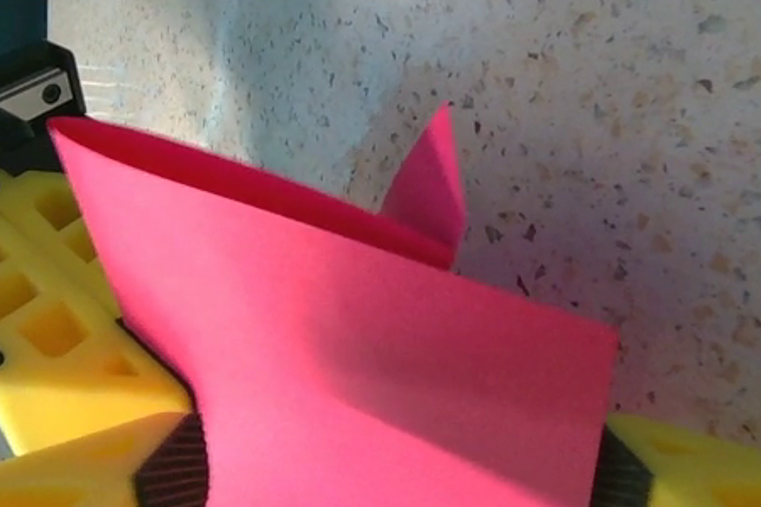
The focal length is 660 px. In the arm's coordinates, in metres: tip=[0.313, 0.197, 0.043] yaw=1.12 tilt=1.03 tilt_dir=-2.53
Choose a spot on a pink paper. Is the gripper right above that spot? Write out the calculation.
Pink paper: at (401, 413)
Spot straight below the gripper: (407, 441)
Offset right in the image ~ -0.001 m
Offset up in the image ~ 0.004 m
Image right, in the arm's axes = (cos(yaw), sin(yaw)) = (cos(1.12), sin(1.12)) = (0.436, 0.900)
Image up, in the arm's axes = (-sin(yaw), cos(yaw)) = (-0.900, 0.436)
Move = offset right * image right + offset up * image up = -0.001 * (0.436, 0.900) + 0.004 * (-0.900, 0.436) = (-0.004, 0.001) m
Goal = tip + move = (0.313, 0.197) + (-0.004, 0.001) = (0.309, 0.198) m
Distance to move = sqrt((-0.004)**2 + 0.001**2) = 0.004 m
Lined up (within 0.02 m)? 0.004 < 0.02, so yes
